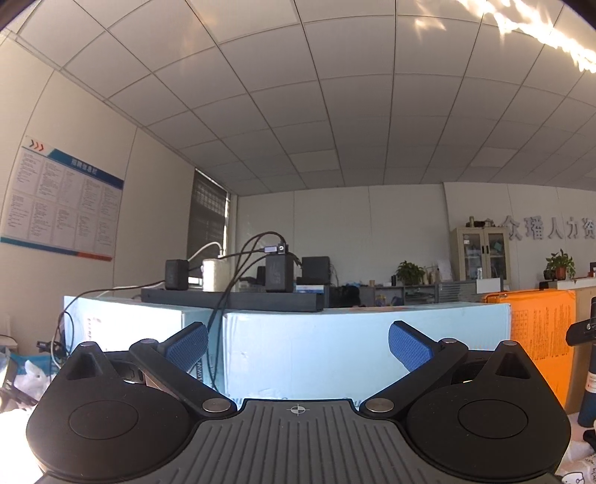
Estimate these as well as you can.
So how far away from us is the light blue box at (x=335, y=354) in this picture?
Somewhere near 36.5 cm.
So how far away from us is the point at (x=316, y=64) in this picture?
Somewhere near 170.2 cm.
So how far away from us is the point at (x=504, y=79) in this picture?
Somewhere near 145.2 cm.
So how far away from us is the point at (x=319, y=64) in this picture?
Somewhere near 169.4 cm.
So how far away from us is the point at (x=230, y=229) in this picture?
Somewhere near 441.8 cm.
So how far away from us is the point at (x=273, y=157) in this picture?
Somewhere near 324.5 cm.
